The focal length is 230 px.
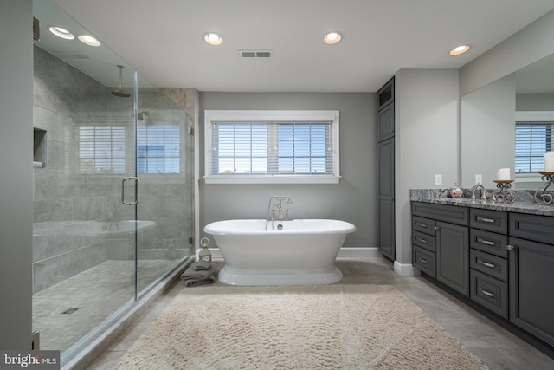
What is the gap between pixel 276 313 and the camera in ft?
6.29

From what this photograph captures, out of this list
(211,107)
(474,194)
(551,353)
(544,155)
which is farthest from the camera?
(211,107)

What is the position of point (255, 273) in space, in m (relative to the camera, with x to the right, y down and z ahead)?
(-0.23, 0.95, 2.53)

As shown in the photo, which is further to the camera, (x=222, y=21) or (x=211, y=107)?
(x=211, y=107)

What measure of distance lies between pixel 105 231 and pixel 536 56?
4124 mm

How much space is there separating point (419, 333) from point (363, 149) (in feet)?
7.88

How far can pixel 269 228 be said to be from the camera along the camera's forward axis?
10.4 ft

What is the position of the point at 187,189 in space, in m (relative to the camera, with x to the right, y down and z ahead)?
(-1.24, 0.06, 3.23)

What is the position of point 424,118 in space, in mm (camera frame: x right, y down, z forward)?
(1729, -781, 2736)

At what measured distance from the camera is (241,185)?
3.42m

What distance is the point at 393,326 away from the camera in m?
1.74

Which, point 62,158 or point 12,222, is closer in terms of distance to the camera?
point 12,222

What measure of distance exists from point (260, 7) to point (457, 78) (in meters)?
2.45

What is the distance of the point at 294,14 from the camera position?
6.06ft

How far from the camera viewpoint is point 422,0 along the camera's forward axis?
5.60ft

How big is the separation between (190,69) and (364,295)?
3100mm

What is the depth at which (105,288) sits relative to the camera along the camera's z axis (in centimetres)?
195

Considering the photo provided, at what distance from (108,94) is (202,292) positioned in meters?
2.14

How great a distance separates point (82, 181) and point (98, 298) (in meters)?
1.05

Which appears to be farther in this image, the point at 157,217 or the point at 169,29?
the point at 157,217

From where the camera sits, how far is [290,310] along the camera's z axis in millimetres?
1958

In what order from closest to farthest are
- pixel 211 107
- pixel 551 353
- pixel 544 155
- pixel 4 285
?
pixel 4 285
pixel 551 353
pixel 544 155
pixel 211 107

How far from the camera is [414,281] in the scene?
102 inches
